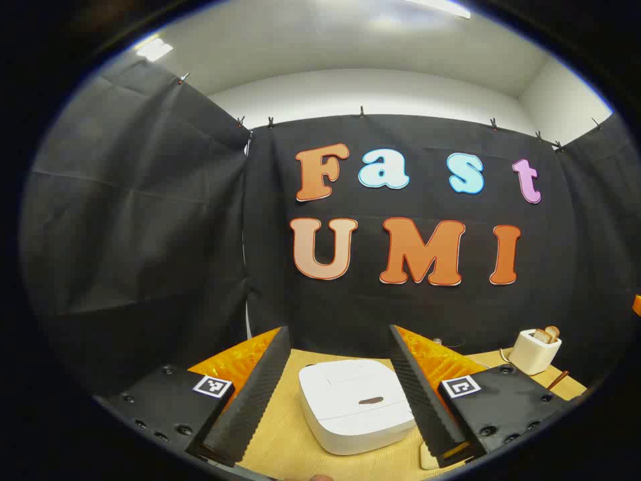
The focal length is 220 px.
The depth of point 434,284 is 0.795 m.
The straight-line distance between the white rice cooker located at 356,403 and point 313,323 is 0.611 m.
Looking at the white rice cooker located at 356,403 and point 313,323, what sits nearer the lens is the white rice cooker located at 356,403.
